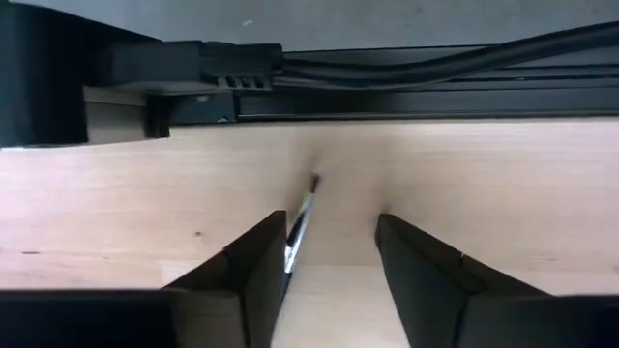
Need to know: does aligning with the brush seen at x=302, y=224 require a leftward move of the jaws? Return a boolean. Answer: true
